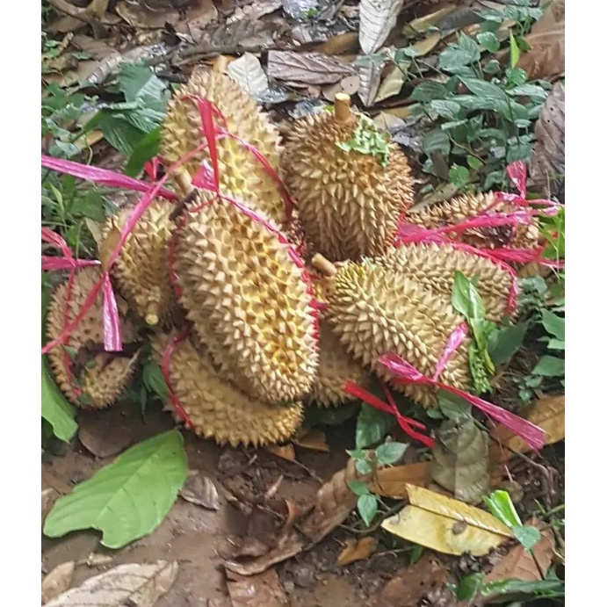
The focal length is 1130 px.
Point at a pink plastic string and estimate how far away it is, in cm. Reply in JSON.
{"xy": [476, 401], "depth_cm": 136.0}
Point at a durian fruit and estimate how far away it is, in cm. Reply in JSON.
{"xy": [249, 300], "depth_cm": 132.3}
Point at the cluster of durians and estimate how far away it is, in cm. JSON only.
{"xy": [271, 277], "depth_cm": 134.0}
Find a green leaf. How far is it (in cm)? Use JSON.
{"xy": [125, 494], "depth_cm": 132.4}
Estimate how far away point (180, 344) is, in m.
1.39
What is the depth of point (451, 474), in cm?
133.0
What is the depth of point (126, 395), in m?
1.41
